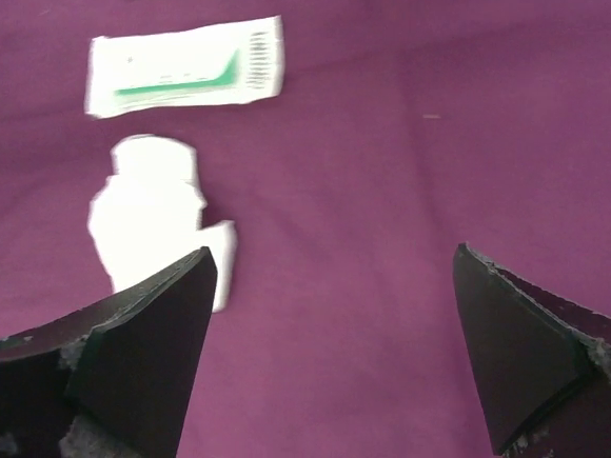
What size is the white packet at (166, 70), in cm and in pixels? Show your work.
Real size ≈ 13.0 cm
Edge pixels: (88, 80), (282, 57)
Size in pixels = √((282 - 88)² + (80 - 57)²) = 195 px
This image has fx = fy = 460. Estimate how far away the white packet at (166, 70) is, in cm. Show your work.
Distance = focal length × real size / size in pixels = 460 × 13.0 / 195 = 30.7 cm
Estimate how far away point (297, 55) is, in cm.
29.8
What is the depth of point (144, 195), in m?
0.289
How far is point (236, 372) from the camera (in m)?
0.282
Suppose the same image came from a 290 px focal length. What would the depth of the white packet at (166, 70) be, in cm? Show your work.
Distance = focal length × real size / size in pixels = 290 × 13.0 / 195 = 19.3 cm
